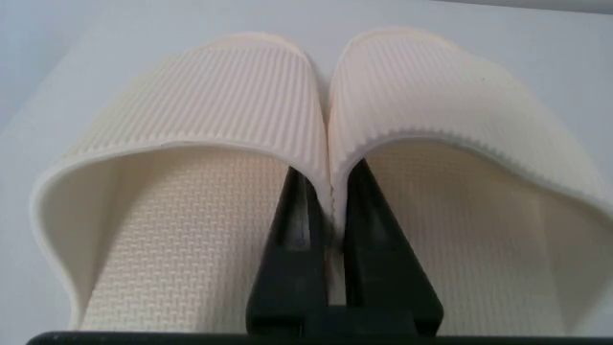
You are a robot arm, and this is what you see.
The depth of point 70,128 is 20 cm.
In this image, the depth of point 29,242 is roughly 15 cm.
The 3D distance between point 70,128 and point 29,242 comes to 8 cm.
